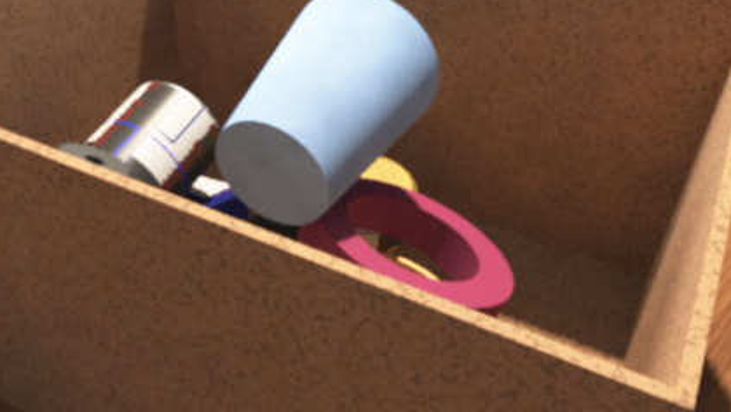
Question: Is pixel x=473, y=247 nearer the camera than the cup at x=327, y=105, or is it the reverse? Answer in a sentence.
Answer: It looks like the cup at x=327, y=105 is nearer.

Question: Is pixel x=677, y=191 nearer the camera than pixel x=227, y=103, or is it the reverse? Answer in a sentence.
Answer: It looks like pixel x=677, y=191 is nearer.

Question: Is pixel x=47, y=32 nearer the camera than pixel x=337, y=41, or is it the reverse? Answer in a sentence.
Answer: It looks like pixel x=337, y=41 is nearer.

Question: Is pixel x=112, y=27 nearer the camera than pixel x=168, y=133, or is it the reverse? Answer in a sentence.
Answer: It looks like pixel x=168, y=133 is nearer.

Question: How far apart are the cup at x=327, y=105 and pixel x=473, y=247 in real space, point to point? Tell me briefly.
Answer: Roughly 5.0 inches in a straight line.

Question: How much is the distance from pixel x=337, y=41 to pixel x=677, y=191? Tell me briefly.
Answer: 10.2 inches

